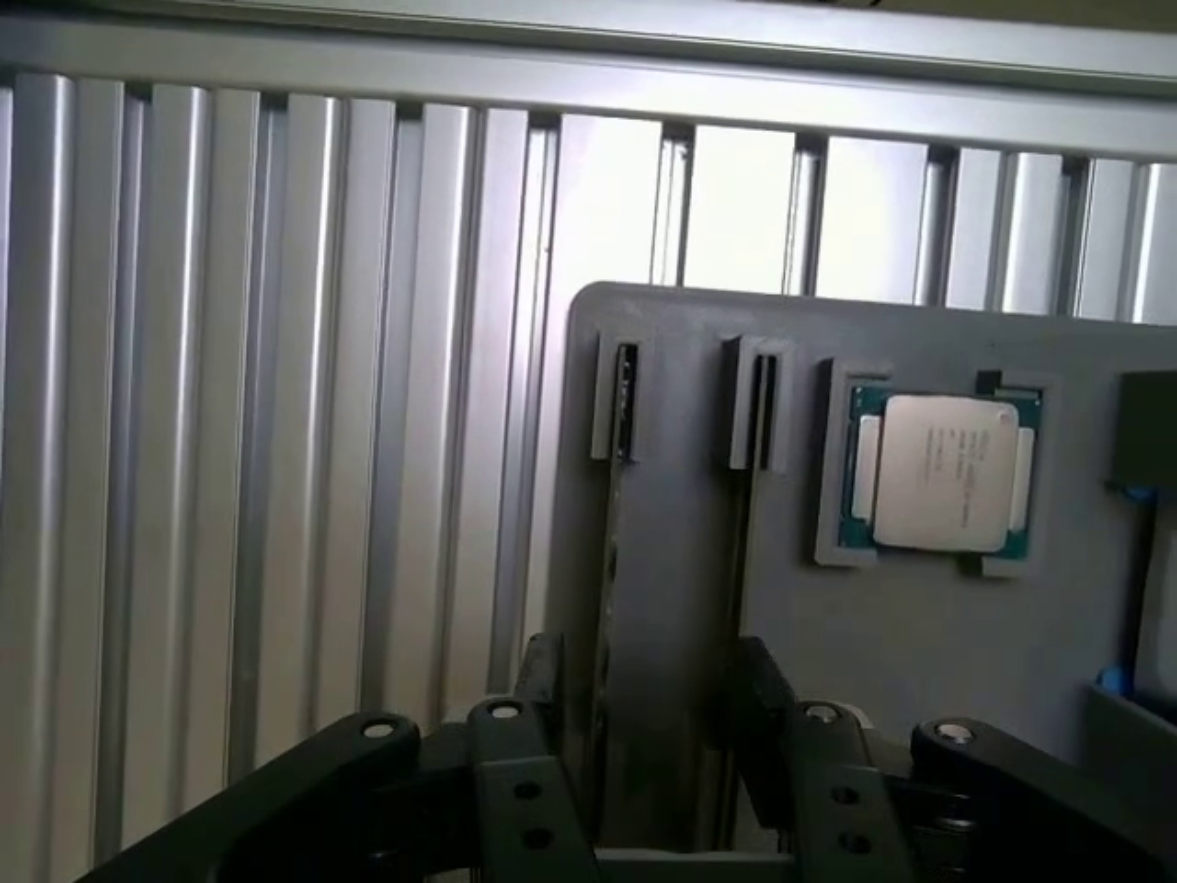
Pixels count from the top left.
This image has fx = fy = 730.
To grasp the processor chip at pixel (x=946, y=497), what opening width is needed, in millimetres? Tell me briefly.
To grasp the processor chip at pixel (x=946, y=497), the gripper must open about 38 millimetres.
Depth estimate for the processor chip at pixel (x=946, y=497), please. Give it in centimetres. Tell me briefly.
In this image, the depth of the processor chip at pixel (x=946, y=497) is roughly 20 centimetres.
